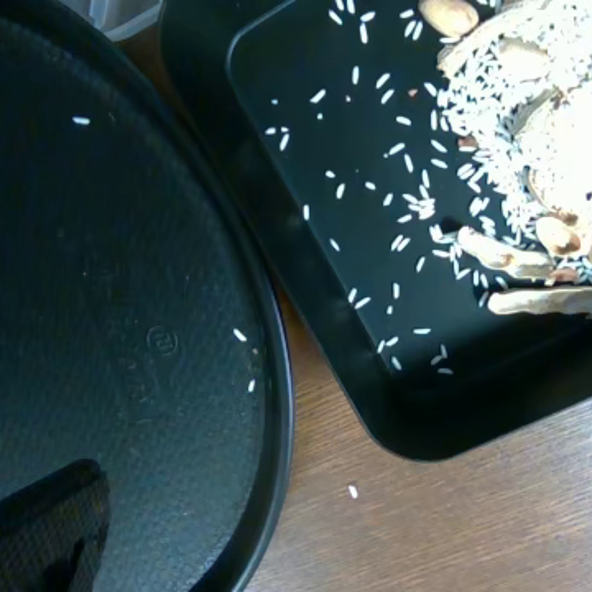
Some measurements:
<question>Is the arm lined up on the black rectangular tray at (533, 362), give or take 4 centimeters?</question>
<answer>Nope.</answer>
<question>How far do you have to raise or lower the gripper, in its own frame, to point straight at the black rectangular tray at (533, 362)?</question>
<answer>4.7 centimeters down.</answer>
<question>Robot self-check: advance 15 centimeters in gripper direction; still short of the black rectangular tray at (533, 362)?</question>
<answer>Nope.</answer>
